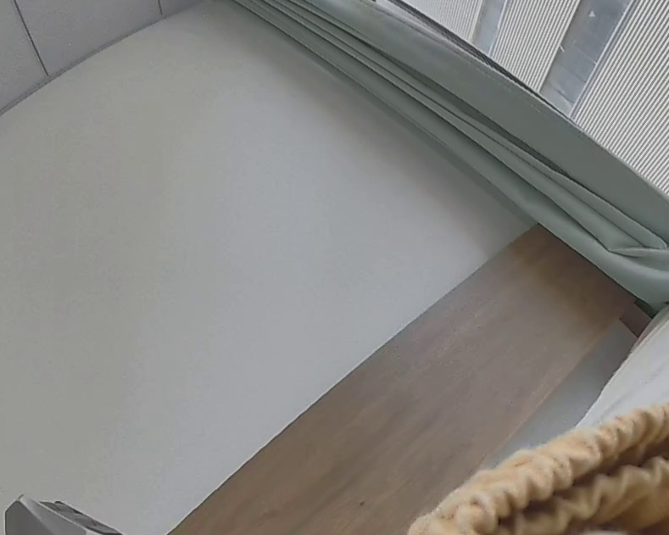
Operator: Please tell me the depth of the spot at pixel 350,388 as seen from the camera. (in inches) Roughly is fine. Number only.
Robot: 41
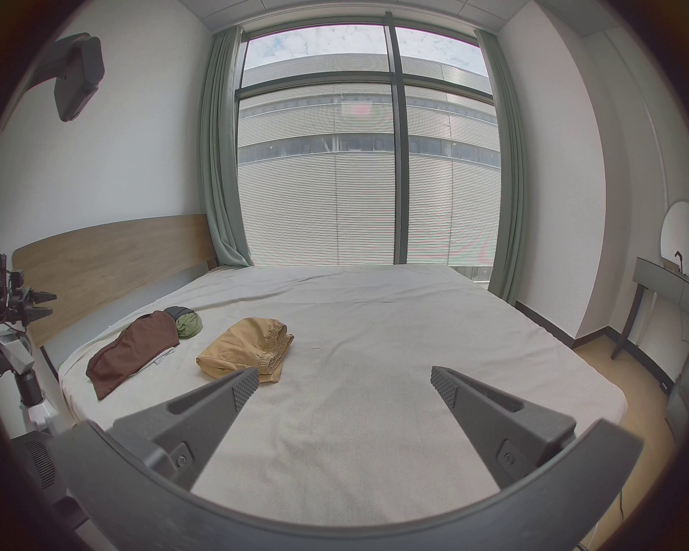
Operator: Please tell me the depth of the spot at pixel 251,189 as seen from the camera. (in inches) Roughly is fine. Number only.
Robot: 54
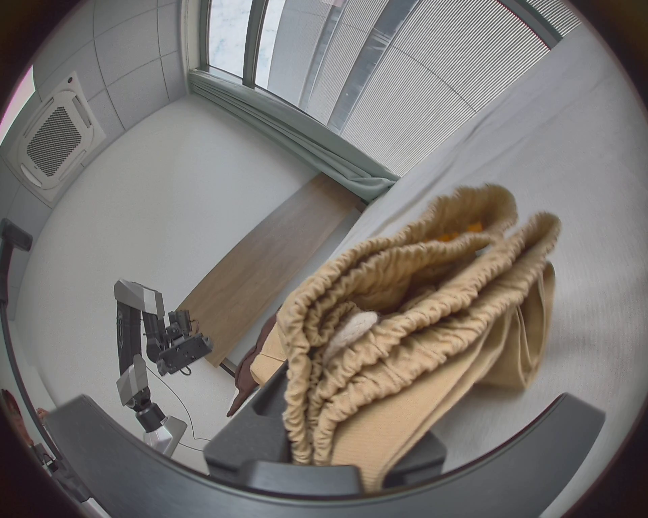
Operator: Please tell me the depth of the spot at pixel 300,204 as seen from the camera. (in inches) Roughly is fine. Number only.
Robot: 46
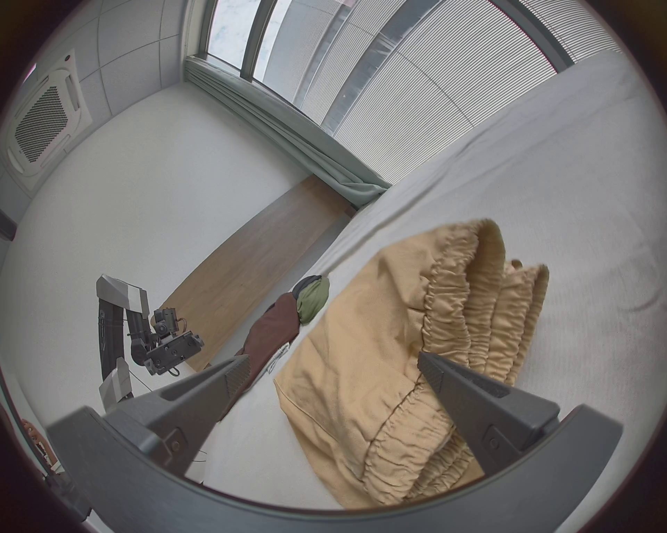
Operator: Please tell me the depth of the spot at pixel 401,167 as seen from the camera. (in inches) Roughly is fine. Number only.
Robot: 40
